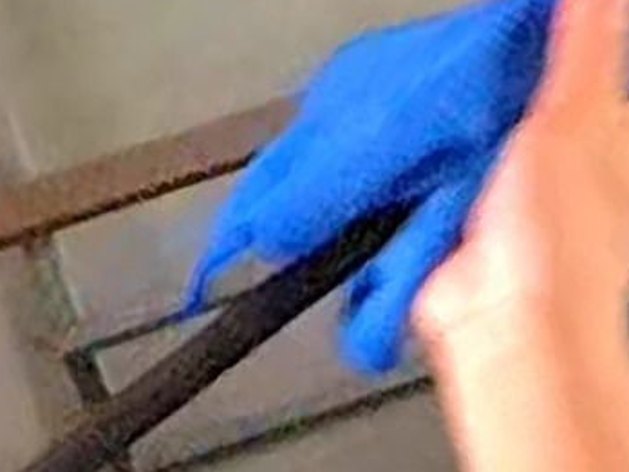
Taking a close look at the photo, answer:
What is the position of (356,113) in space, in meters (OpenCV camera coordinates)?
(0.013, -0.039, 0.432)

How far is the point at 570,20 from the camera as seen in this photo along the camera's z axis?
15.78 inches

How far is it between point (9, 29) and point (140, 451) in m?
0.51

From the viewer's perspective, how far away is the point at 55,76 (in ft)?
5.17

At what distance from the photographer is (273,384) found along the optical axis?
1.37m

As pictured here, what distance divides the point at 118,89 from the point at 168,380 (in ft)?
3.93

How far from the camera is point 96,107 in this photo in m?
1.60

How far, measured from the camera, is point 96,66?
1595mm

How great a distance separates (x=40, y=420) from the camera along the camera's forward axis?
1.33 m

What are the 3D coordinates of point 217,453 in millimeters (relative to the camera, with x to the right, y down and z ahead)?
(-99, 223, 1394)

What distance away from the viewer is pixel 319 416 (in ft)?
4.45

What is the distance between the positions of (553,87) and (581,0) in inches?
1.05

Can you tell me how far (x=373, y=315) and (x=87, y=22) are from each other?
121.7 centimetres

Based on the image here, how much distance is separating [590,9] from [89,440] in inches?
8.10

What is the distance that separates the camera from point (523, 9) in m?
0.41

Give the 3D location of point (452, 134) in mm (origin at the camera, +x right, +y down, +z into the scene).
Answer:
(42, -31, 418)

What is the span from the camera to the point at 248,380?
1.38m
